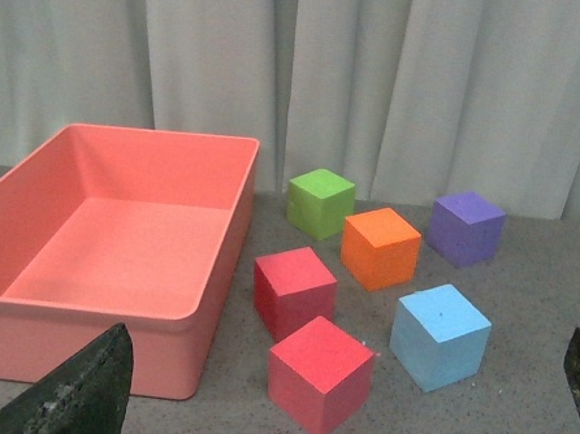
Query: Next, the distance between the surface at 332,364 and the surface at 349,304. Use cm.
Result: around 15.6 cm
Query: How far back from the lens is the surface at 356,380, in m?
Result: around 0.394 m
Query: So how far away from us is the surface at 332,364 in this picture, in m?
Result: around 0.386 m
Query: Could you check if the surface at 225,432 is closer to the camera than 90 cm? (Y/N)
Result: Y
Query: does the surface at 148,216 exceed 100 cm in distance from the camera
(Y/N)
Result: N
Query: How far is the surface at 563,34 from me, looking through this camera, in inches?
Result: around 23.8 in
